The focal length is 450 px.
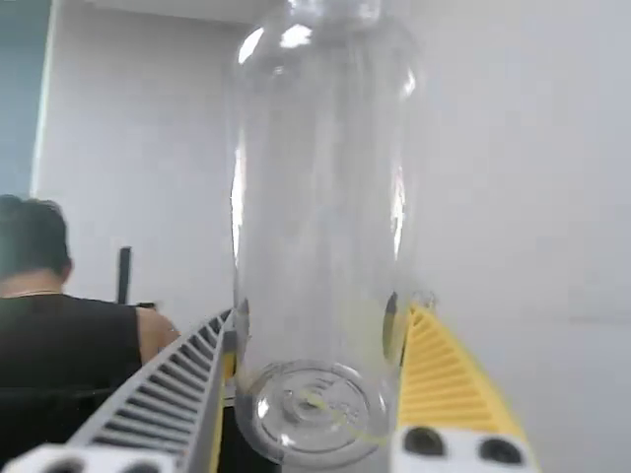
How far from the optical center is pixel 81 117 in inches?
81.60

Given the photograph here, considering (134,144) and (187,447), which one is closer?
(187,447)

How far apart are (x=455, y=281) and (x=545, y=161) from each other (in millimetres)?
296

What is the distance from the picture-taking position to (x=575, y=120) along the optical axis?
719 mm

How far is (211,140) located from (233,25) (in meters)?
0.579

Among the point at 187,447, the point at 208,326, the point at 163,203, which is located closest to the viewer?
the point at 187,447

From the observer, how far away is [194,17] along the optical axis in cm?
212.9

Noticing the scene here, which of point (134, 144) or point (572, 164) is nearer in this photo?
point (572, 164)

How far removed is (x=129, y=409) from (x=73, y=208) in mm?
2167

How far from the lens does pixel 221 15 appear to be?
2122 millimetres

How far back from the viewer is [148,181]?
2032 mm

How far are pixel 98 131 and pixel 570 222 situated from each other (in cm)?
197.7

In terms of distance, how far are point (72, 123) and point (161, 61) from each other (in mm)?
499

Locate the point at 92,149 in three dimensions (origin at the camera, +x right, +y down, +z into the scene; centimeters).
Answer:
(-96.6, -37.1, 206.1)

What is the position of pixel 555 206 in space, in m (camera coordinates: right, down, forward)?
(0.419, -0.039, 0.743)

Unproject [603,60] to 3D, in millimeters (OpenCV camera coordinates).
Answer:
(460, -258, 680)

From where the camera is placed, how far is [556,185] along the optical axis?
743 millimetres

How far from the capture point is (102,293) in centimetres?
196.0

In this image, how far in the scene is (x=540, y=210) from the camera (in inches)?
30.24

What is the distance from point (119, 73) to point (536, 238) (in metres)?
1.978

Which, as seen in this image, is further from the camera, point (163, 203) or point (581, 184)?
point (163, 203)

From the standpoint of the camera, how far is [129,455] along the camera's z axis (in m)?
0.084

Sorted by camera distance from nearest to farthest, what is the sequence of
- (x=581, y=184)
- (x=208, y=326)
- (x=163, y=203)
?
1. (x=208, y=326)
2. (x=581, y=184)
3. (x=163, y=203)
